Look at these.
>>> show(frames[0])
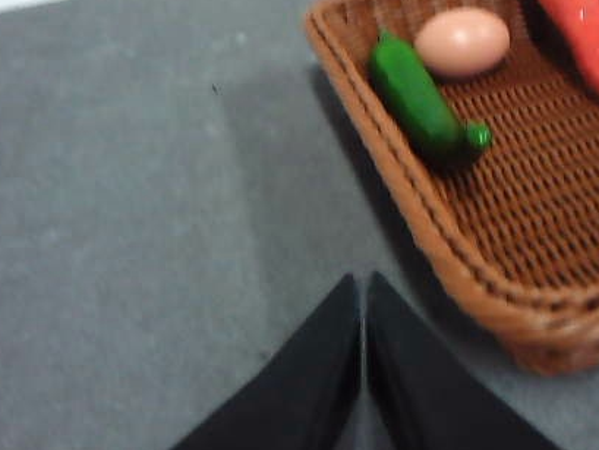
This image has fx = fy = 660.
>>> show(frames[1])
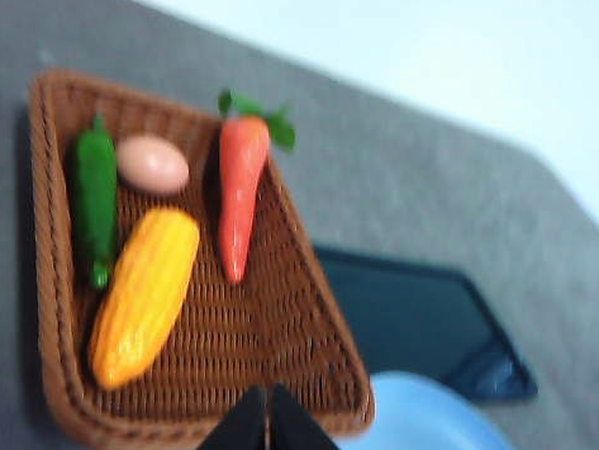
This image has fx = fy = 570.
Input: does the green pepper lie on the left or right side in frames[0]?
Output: right
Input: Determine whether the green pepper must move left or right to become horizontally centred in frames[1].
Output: right
